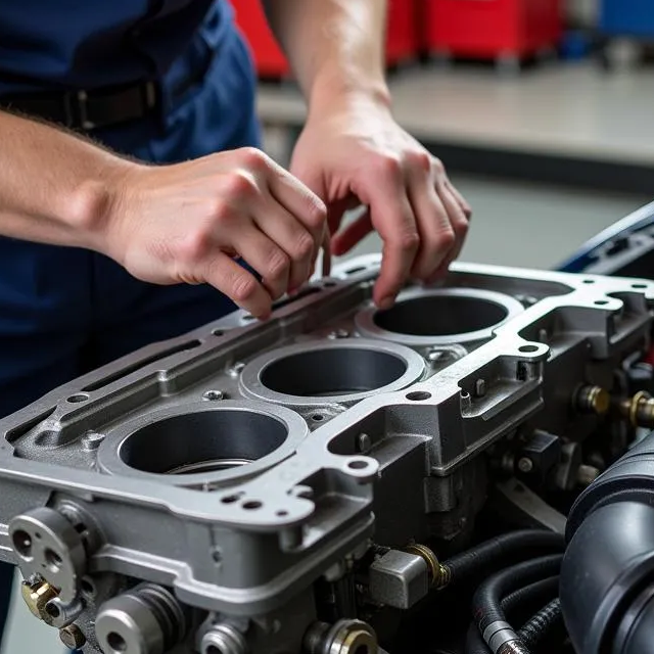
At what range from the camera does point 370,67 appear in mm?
1342

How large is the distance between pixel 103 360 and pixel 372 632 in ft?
2.23

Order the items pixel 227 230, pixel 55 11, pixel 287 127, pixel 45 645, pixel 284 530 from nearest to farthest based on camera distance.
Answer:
pixel 284 530 → pixel 227 230 → pixel 55 11 → pixel 45 645 → pixel 287 127

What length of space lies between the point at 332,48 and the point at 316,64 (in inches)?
0.9

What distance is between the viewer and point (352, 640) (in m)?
0.73

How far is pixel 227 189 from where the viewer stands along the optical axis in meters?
0.95

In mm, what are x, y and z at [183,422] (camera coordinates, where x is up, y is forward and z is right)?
(-66, 889, -99)

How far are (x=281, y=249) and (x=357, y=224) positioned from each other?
0.27 m

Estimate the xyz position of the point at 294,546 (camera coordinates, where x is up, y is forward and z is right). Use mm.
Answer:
(-119, 691, -18)

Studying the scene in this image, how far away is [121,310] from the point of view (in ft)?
4.32

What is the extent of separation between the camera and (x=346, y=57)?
1337 millimetres

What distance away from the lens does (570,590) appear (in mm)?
727

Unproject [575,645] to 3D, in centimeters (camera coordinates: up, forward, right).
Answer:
(-18, 72, 14)

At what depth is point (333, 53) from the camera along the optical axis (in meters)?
1.34

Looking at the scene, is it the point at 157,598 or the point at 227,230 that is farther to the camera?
the point at 227,230

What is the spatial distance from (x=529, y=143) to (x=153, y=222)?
3.89 metres

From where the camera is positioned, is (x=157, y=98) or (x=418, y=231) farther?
(x=157, y=98)

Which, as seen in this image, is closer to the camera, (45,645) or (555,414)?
(555,414)

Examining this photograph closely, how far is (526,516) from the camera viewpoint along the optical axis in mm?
947

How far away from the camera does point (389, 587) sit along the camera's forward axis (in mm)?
772

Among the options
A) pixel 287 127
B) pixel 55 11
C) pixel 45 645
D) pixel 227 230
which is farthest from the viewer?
pixel 287 127

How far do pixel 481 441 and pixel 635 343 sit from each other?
0.77 ft

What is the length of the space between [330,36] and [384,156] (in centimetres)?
32
